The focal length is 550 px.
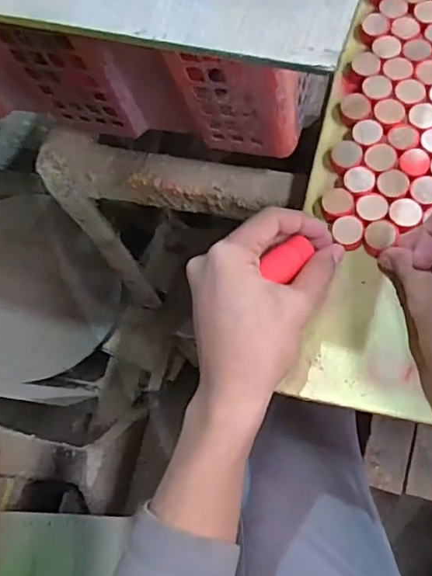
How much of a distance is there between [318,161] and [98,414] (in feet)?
2.242

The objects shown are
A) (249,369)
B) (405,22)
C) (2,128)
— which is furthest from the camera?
(2,128)

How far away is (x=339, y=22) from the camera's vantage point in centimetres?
21.8

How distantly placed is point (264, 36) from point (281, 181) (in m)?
0.206

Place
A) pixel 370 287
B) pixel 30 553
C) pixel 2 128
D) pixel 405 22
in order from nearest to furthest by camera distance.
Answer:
pixel 370 287 → pixel 405 22 → pixel 30 553 → pixel 2 128

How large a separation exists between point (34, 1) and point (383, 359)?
10.38 inches

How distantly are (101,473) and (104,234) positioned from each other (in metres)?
0.387

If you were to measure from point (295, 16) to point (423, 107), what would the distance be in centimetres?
20.1

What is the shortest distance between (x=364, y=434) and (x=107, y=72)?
0.465 meters

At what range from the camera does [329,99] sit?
42.0 centimetres

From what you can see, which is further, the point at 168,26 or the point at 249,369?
the point at 249,369

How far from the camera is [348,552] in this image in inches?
17.00

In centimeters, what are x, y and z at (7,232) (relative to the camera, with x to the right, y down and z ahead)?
(-35.9, -9.5, 102.1)

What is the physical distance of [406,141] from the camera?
0.380 m

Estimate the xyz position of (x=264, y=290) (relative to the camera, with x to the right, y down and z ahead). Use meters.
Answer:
(0.028, 0.002, 0.311)

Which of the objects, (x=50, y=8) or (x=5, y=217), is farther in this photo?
(x=5, y=217)

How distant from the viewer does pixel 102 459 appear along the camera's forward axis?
0.777 meters

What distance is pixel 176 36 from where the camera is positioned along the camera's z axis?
23.1 centimetres

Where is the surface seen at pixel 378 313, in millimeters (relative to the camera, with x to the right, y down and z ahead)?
(107, 17, 350)

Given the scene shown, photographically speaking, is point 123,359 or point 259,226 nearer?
point 259,226

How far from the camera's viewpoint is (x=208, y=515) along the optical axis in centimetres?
30.2

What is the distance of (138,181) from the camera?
45.5 cm

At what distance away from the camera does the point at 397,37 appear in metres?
0.415
